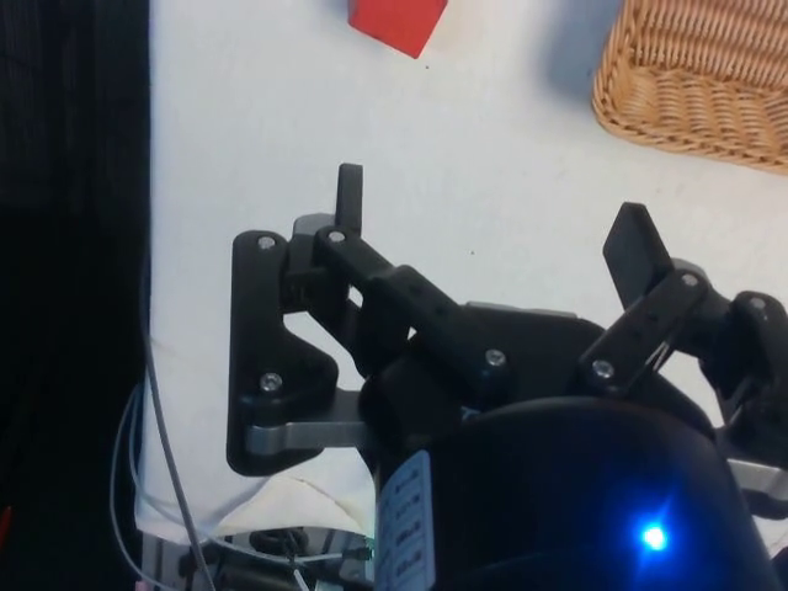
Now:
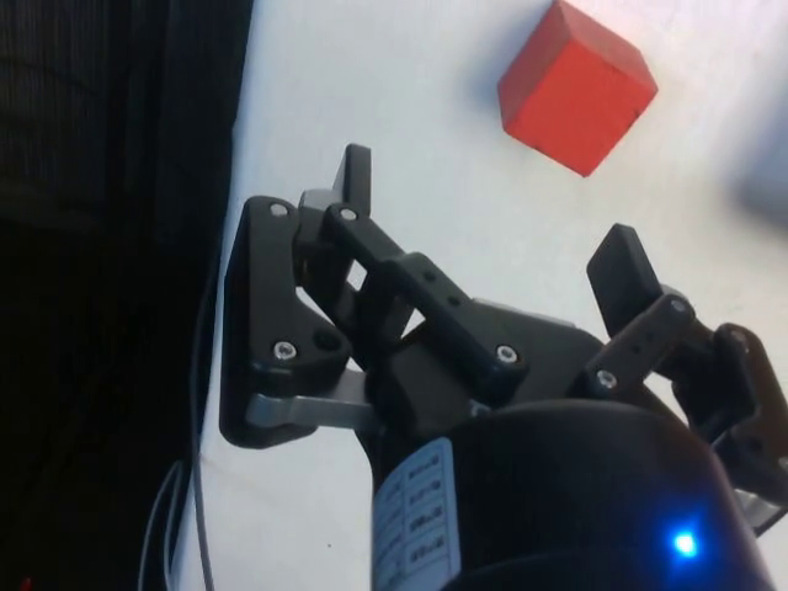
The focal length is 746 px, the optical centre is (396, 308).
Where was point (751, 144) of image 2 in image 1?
[549, 31]
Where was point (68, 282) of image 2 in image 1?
[21, 250]
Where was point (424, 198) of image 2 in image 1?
[307, 94]
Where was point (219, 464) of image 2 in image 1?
[169, 350]
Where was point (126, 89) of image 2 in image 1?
[60, 55]
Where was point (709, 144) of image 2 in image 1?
[518, 33]
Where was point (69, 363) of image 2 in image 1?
[29, 322]
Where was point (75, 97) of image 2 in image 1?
[14, 72]
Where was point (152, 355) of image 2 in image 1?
[107, 310]
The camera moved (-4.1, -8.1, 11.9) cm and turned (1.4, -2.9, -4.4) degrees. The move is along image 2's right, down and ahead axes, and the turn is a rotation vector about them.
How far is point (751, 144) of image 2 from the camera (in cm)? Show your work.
Match in image 1: (549, 31)
Lens distortion: small
Without the rotation = (549, 31) rotated by (-1.4, 2.9, 4.4) degrees = (608, 62)
Shift in x = 608 - 751 = -143 px
Pixels from centre = 608 - 396 = 212 px
Depth = (focal length * move right - pixels from centre * move ahead) / shift = (746 * (-4.1) - 212 * 11.9) / (-143) = (-3058.6 - 2522.8) / (-143) = -5581.4 / (-143) = 39.0 cm
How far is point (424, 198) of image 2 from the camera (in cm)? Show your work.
Match in image 1: (307, 94)
Lens distortion: small
Without the rotation = (307, 94) rotated by (-1.4, 2.9, 4.4) degrees = (361, 110)
Shift in y = 110 - 198 = -88 px
Pixels from centre = 110 - 308 = -198 px
Depth = (focal length * move down - pixels from centre * move ahead) / shift = (746 * (-8.1) - (-198) * 11.9) / (-88) = (-6042.6 - (-2356.2)) / (-88) = -3686.4 / (-88) = 41.9 cm
